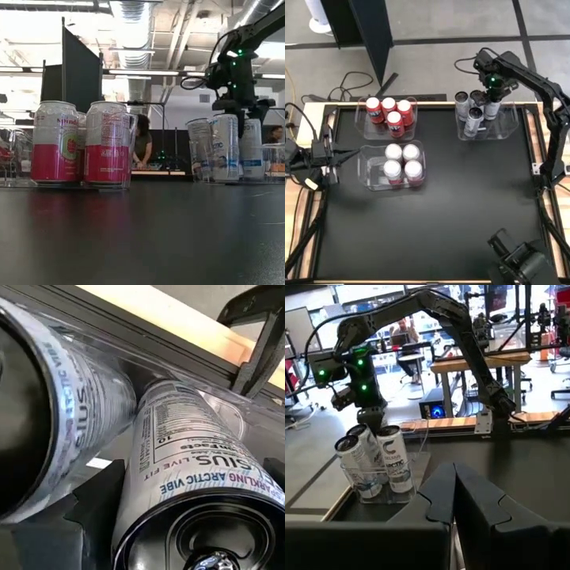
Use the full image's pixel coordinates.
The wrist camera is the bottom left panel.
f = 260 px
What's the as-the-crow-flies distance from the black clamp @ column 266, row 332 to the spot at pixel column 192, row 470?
16.0 cm
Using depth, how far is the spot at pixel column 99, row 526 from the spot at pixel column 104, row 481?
1.6 cm
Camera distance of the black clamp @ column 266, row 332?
18.3 cm
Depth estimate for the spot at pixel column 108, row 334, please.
19.0 cm
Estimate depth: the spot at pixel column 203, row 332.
19.3 cm
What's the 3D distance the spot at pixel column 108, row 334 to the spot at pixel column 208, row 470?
15.1 cm
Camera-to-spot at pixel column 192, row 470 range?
7.0 cm
